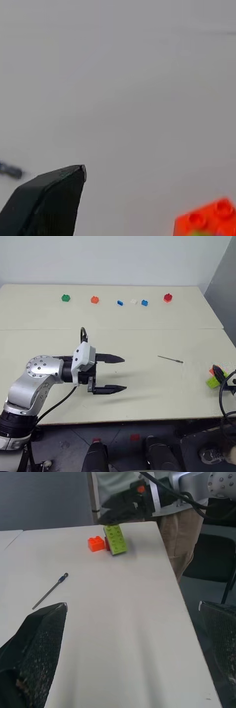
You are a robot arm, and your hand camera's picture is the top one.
- Checking: how far is the spot at (41, 201) from my camera right now?
- 7.4 centimeters.
- Camera distance of the spot at (38, 199)?
- 7.4 centimeters.
- How far into the scene is the spot at (203, 215), counting from the camera?
- 16.0 centimeters.
